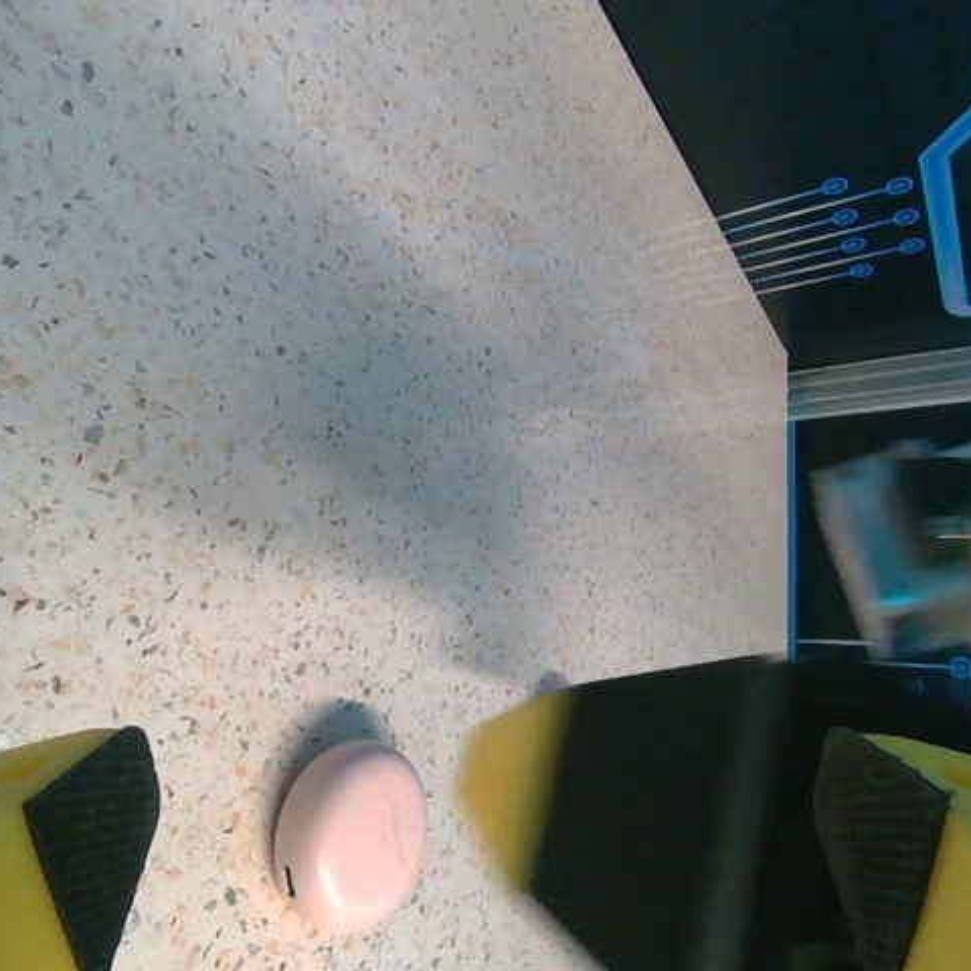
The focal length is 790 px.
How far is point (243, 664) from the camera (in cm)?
20.4
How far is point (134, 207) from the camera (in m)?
0.188
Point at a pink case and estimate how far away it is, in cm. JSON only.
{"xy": [350, 834], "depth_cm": 20.8}
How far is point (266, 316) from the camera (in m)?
0.220
